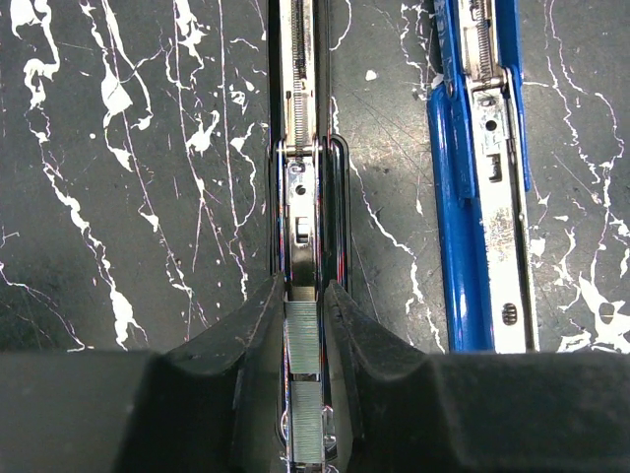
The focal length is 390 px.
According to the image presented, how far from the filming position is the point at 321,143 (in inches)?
5.91

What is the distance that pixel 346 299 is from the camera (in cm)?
11.7

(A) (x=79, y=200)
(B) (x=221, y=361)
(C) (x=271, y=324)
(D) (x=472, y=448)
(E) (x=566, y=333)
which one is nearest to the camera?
(D) (x=472, y=448)

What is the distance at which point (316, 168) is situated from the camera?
0.482 ft

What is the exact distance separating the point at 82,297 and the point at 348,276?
5.53 inches

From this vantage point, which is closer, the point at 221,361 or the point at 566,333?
the point at 221,361

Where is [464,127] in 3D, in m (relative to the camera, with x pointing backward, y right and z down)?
(-0.140, 0.057, -0.041)

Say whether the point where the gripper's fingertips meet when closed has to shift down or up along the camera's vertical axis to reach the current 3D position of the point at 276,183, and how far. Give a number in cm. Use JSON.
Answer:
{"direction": "up", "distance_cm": 4.1}

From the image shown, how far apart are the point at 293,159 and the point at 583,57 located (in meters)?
0.125

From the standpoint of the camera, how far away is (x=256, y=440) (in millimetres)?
88

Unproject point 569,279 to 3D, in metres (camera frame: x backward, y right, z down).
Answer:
(-0.166, 0.114, 0.018)

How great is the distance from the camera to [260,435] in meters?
0.094

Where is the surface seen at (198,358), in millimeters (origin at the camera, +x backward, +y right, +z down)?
(-71, -20, 22)

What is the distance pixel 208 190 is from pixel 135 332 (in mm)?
85

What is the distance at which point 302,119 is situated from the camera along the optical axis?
0.481 feet

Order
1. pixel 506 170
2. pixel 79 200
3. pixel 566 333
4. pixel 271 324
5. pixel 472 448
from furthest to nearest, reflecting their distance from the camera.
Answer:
pixel 79 200, pixel 566 333, pixel 506 170, pixel 271 324, pixel 472 448

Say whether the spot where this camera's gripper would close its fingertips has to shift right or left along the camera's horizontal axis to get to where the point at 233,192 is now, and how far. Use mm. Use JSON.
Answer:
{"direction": "left", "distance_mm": 33}

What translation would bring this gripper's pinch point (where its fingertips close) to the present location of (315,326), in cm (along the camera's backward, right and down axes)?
(-0.5, 0.5, 1.6)

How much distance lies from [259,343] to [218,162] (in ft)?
0.379

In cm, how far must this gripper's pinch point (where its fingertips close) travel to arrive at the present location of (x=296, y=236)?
2.0

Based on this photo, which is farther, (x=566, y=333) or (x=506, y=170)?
(x=566, y=333)

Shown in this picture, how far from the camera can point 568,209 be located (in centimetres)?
16.3

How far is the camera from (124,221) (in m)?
0.193

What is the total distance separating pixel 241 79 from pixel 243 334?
0.129m

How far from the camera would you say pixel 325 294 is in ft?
0.466

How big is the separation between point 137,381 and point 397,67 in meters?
0.165

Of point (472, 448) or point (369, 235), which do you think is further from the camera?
point (369, 235)
